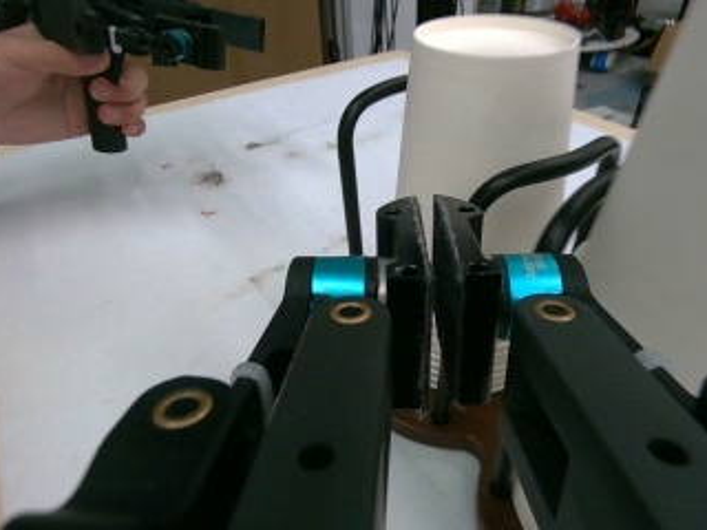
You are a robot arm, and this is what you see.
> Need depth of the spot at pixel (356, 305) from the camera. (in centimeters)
The camera is 7.0cm from the spot at pixel (356, 305).
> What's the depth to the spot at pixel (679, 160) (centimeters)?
Looks like 8.3cm.
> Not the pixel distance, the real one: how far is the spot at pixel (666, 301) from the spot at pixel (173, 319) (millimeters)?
About 252mm apart.
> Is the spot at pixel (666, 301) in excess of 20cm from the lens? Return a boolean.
false
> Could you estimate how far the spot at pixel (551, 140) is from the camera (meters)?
I'd say 0.151m.
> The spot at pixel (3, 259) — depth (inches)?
It's about 13.3in away.
